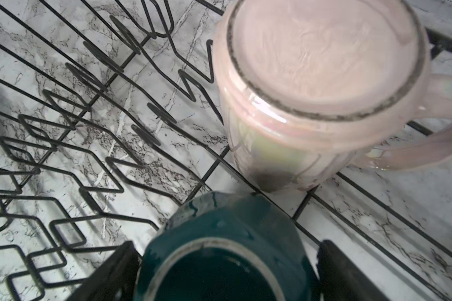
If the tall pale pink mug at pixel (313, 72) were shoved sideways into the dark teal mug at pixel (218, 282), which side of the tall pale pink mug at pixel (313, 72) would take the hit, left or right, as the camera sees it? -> left
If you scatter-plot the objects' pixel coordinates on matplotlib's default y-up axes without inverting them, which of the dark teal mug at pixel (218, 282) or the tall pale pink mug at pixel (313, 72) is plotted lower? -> the tall pale pink mug
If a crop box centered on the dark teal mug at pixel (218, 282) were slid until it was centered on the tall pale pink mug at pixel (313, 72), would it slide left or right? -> right
